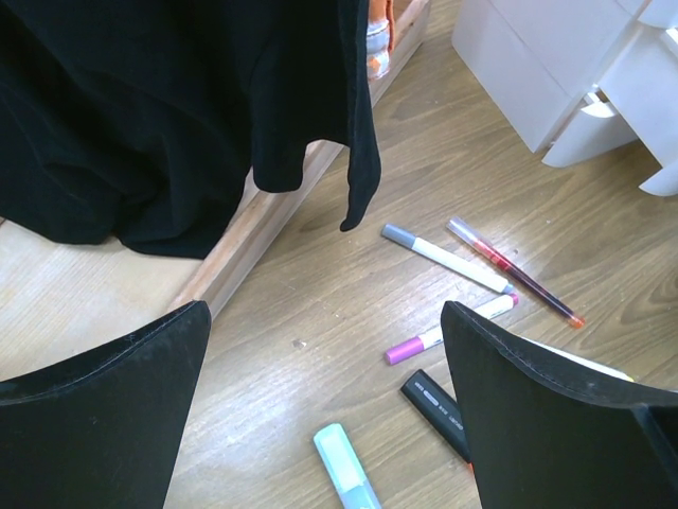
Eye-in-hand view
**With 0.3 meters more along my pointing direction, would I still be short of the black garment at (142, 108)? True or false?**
false

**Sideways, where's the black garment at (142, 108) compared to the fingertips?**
0.105 meters to the left

